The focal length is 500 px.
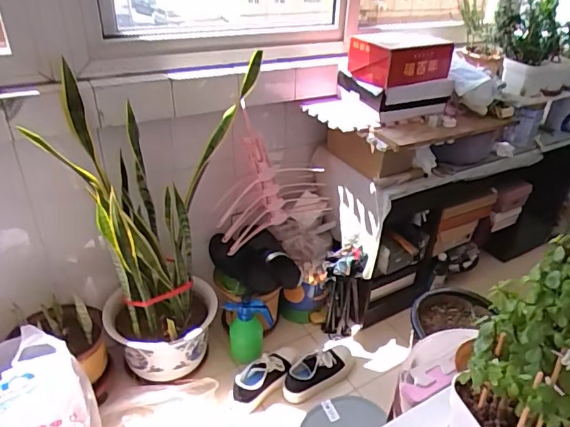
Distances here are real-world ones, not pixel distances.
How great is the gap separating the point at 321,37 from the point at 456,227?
0.82 m

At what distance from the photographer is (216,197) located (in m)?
1.55

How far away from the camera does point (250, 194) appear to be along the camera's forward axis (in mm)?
1593

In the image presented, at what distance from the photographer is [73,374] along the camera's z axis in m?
1.35

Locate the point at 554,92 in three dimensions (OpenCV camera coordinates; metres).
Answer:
(1.021, -0.462, 1.783)

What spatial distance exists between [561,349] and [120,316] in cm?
126.7

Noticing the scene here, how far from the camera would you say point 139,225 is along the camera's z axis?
53.83 inches

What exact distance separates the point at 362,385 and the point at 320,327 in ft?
0.91

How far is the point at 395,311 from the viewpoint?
72.88 inches

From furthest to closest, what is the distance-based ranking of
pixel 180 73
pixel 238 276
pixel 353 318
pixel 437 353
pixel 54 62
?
pixel 353 318 → pixel 238 276 → pixel 180 73 → pixel 54 62 → pixel 437 353

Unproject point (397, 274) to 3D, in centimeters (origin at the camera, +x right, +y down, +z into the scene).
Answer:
(41.7, 22.6, 179.0)

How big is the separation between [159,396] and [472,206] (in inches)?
47.77

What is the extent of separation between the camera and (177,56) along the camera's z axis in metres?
1.37

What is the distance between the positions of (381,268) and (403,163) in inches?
15.33

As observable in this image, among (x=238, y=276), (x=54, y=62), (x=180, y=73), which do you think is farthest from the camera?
(x=238, y=276)

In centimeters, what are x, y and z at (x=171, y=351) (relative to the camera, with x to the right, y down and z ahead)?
(-32.5, 40.1, 148.8)

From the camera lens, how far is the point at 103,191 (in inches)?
51.71

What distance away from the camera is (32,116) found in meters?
1.24

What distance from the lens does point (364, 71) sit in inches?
57.36

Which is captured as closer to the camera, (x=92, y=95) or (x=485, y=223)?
(x=92, y=95)

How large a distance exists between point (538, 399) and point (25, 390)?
1.23m

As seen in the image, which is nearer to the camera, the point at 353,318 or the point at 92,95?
the point at 92,95

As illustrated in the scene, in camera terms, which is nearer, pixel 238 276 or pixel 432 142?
pixel 432 142
